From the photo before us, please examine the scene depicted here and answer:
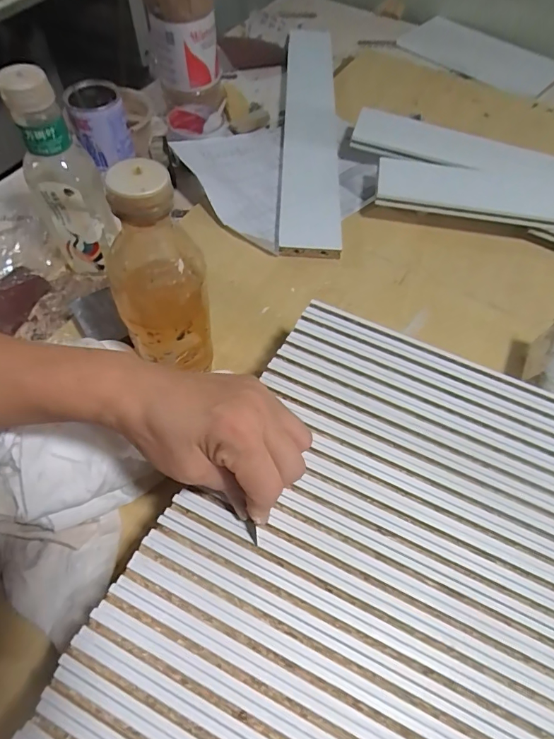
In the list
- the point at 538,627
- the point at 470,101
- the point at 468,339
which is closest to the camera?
the point at 538,627

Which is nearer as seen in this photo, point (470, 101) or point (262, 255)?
point (262, 255)

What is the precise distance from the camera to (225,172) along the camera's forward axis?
1.871 feet

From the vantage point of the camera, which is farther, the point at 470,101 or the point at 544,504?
the point at 470,101

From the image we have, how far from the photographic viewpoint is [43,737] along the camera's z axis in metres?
0.22

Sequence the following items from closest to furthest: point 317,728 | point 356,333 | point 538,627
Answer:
point 317,728
point 538,627
point 356,333

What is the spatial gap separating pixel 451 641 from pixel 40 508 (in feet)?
0.94

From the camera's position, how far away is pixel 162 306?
31.2 cm

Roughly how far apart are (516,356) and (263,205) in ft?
1.16

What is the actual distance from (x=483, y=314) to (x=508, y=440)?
206mm

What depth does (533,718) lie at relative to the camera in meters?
0.24

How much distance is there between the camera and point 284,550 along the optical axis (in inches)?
10.88

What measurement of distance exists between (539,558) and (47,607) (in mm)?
347

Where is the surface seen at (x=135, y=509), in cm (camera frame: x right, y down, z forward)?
(-11.8, 11.6, 35.4)

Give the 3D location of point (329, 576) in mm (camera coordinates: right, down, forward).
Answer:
(34, 132, 271)

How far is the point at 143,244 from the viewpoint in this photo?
0.911 feet

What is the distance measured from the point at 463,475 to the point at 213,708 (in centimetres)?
21.7

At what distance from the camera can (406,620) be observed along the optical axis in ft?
0.85

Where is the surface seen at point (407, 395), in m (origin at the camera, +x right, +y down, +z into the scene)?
(0.104, 0.021, 0.339)

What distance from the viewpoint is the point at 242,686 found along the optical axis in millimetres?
239

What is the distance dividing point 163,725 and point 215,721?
0.03 metres

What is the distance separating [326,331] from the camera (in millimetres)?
366
